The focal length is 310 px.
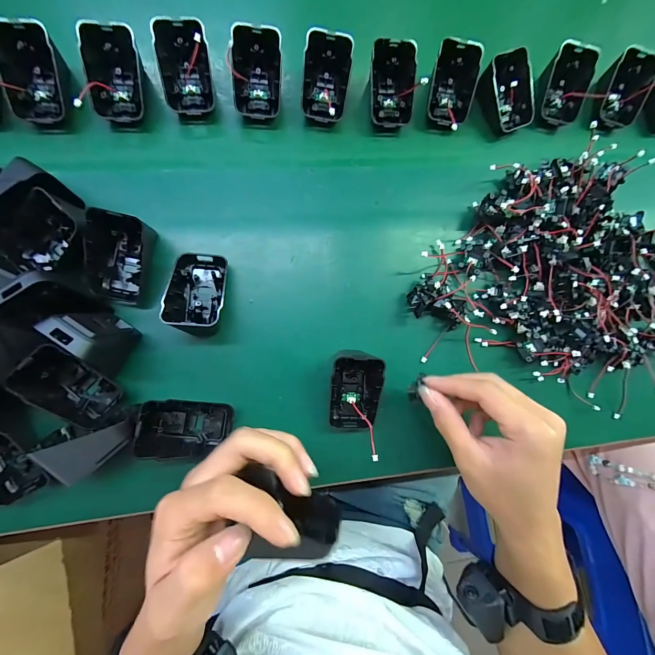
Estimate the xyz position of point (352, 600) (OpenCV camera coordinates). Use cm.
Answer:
(2.4, 25.8, 29.7)

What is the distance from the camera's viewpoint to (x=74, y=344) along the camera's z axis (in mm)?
206

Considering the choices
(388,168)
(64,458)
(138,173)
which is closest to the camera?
(64,458)

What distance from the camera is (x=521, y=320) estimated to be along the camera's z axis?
0.983 feet

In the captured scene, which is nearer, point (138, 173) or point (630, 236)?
point (138, 173)

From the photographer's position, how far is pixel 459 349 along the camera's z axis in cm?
30.2

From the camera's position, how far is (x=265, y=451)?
0.19m

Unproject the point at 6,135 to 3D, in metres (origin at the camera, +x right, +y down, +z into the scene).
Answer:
(-0.286, -0.171, 0.280)

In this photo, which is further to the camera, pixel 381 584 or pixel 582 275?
pixel 381 584

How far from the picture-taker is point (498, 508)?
0.738 ft

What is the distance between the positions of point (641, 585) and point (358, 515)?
0.43 metres

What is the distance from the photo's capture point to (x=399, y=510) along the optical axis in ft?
1.32

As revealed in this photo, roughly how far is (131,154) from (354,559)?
0.46m

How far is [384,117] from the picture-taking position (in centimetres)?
32.0

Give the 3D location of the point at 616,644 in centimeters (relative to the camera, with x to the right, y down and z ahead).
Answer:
(50.8, 55.8, 55.3)

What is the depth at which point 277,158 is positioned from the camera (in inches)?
12.21

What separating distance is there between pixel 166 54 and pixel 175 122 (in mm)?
50

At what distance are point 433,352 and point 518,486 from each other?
126 millimetres

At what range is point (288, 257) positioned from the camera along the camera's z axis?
292mm

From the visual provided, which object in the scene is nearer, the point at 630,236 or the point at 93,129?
the point at 93,129

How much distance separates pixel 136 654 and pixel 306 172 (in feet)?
1.36

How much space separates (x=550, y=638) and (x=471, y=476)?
0.15 meters

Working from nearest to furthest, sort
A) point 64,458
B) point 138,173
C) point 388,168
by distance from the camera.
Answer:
point 64,458
point 138,173
point 388,168
